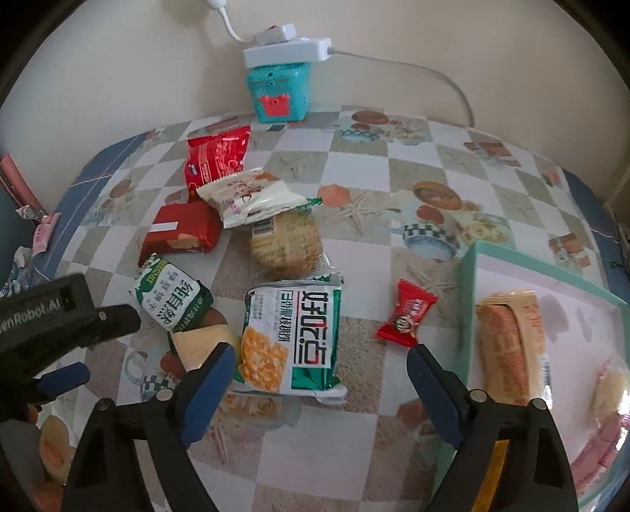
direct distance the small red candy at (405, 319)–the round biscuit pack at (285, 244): 93 millimetres
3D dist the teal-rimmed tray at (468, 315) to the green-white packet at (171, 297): 197 millimetres
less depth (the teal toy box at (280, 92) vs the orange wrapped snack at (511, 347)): the orange wrapped snack
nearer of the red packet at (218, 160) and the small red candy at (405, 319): the small red candy
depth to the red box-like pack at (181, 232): 171 millimetres
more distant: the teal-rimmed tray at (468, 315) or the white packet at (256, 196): the white packet
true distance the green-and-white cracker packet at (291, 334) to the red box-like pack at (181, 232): 125 millimetres
